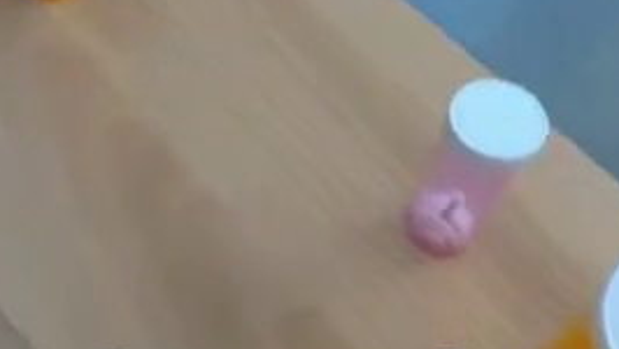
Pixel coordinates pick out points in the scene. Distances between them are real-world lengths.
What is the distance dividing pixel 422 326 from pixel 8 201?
0.14 meters

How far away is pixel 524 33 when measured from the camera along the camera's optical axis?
5.538 feet

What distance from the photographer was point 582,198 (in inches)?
10.83

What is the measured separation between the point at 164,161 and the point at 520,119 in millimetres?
119

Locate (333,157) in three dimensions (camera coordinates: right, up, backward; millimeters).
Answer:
(8, 6, -273)

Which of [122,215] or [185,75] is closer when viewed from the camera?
[122,215]

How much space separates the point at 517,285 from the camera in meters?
0.25

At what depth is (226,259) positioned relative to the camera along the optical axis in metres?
0.25

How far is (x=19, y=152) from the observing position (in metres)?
0.26

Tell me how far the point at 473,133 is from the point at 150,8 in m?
0.15

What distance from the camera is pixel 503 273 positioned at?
255 mm

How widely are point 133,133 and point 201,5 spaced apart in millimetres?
66

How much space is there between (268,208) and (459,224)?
2.47 inches

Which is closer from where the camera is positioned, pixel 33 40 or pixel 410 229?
pixel 410 229

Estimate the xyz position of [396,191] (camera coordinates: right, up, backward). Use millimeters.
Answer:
(29, -7, -268)

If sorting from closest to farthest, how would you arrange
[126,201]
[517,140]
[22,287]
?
[517,140], [22,287], [126,201]

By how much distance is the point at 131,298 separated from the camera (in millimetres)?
236

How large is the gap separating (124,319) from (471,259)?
116mm

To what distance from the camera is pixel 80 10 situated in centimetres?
29.6

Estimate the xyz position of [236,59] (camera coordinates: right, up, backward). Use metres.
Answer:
(-0.029, 0.043, -0.292)

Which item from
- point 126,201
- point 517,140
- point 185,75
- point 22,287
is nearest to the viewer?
point 517,140

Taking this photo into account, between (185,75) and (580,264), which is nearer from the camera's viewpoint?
(580,264)

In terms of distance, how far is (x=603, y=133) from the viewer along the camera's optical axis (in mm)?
1563
